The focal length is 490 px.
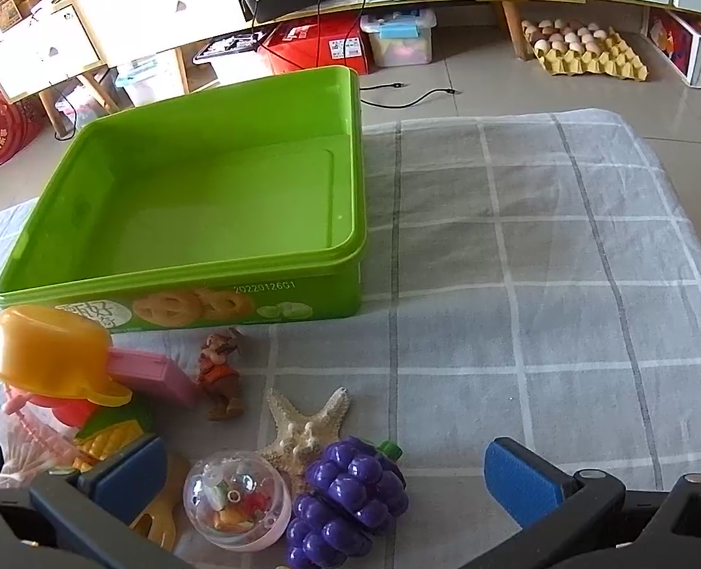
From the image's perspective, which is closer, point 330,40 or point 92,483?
point 92,483

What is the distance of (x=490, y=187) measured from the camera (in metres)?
0.34

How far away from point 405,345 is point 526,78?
38.95 inches

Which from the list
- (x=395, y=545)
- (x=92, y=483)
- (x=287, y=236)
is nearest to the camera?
(x=92, y=483)

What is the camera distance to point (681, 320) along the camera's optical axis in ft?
0.83

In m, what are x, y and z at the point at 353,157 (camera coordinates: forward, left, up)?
(0.284, -0.002, 0.076)

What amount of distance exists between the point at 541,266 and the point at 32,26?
4.398 ft

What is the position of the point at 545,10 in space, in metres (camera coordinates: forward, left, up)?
(1.102, -0.532, 0.754)

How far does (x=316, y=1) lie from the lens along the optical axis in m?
0.94

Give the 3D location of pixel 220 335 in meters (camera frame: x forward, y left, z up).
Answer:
(0.282, 0.077, -0.030)

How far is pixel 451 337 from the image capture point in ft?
0.90

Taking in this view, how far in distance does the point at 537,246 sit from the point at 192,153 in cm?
30.3

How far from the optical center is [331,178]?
0.37 meters

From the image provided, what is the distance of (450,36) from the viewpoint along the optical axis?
1.19m

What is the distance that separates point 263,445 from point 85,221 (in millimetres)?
262

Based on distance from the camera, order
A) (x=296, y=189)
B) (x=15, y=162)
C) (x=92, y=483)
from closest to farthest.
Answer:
(x=92, y=483) < (x=296, y=189) < (x=15, y=162)

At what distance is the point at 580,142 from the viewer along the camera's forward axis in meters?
0.37

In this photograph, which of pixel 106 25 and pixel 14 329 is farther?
pixel 106 25

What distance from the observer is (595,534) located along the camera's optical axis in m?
0.07

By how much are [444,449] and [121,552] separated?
0.20 meters

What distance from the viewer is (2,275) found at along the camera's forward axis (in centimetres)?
27.7

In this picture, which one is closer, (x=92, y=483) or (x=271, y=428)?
(x=92, y=483)

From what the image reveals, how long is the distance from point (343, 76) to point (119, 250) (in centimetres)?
22.7
